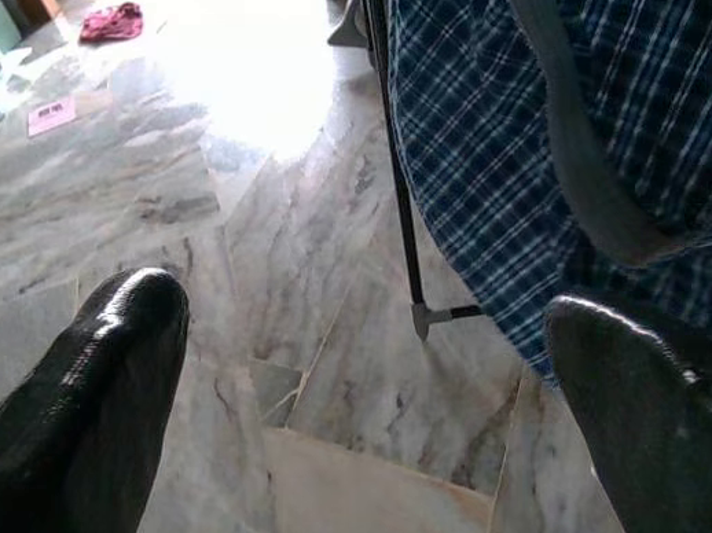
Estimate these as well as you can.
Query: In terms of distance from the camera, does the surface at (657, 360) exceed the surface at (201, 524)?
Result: no
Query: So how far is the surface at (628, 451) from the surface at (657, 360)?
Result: 1.6 cm
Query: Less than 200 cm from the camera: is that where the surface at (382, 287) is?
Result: yes
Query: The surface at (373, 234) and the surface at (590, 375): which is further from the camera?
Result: the surface at (373, 234)
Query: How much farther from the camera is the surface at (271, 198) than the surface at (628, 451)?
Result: 104.9 cm
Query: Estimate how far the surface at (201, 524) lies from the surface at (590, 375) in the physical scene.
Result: 78.7 cm
